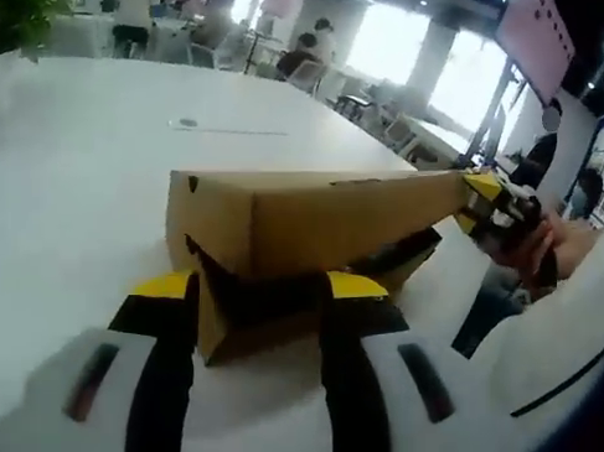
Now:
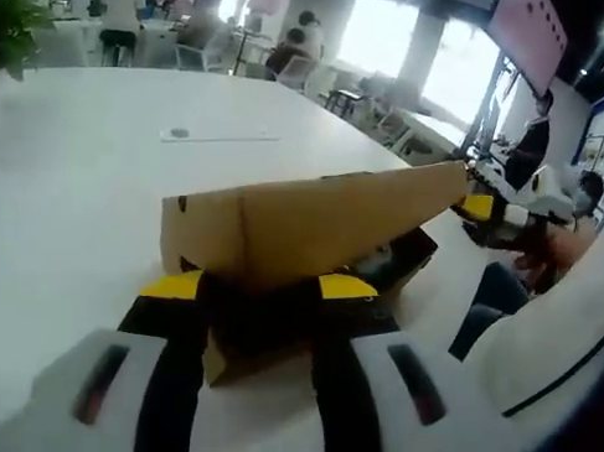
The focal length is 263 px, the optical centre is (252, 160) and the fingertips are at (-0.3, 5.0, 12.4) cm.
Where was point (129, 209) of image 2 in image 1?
[136, 190]
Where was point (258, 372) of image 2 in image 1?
[258, 352]
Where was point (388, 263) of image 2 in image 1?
[389, 250]
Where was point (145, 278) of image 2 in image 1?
[149, 255]
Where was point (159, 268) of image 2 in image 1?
[163, 245]
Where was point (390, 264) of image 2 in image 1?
[390, 250]
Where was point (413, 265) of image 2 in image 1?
[415, 253]
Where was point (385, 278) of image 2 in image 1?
[383, 261]
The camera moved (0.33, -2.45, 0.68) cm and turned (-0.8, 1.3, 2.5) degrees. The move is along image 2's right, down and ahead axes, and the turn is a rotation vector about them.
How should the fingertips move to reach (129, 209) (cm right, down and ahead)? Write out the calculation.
In image 1: (136, 190)
Lens distortion: too large to triangulate
Estimated depth: about 31.8 cm
Right of the camera: about -16.4 cm
Down from the camera: about 6.6 cm
Offset = (right, down, depth) - fingertips = (-16.4, 6.6, 31.8) - (-0.3, 5.0, 12.4) = (-16.1, 1.6, 19.4) cm
Between the fingers? no
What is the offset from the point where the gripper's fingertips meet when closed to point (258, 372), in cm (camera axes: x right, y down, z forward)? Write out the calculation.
In image 1: (258, 352)
Lens distortion: too large to triangulate
Estimated depth: about 18.2 cm
Right of the camera: about 0.5 cm
Down from the camera: about 19.3 cm
Offset = (right, down, depth) - fingertips = (0.5, 19.3, 18.2) - (-0.3, 5.0, 12.4) = (0.8, 14.3, 5.8) cm
Between the fingers? no
